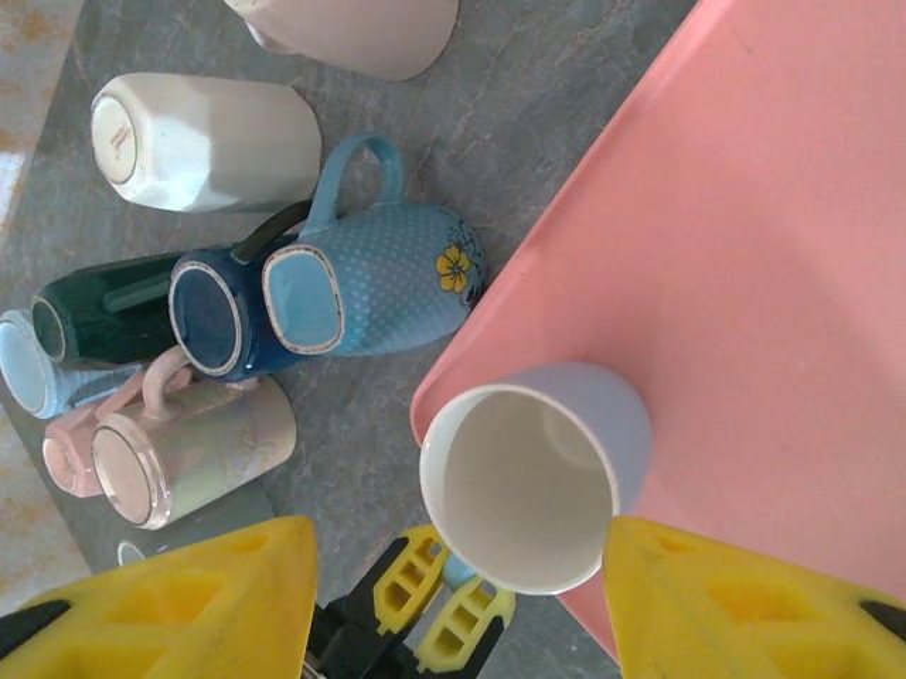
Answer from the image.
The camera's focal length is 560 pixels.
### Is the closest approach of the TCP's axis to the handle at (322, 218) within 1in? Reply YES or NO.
NO

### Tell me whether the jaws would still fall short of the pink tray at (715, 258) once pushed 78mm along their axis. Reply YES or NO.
YES

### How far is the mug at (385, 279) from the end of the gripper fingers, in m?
0.176

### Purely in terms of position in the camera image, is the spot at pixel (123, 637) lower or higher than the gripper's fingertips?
lower

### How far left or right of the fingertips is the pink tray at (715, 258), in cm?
right 11.7

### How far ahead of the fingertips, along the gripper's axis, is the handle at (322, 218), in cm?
19.0

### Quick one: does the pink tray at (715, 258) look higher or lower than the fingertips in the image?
higher

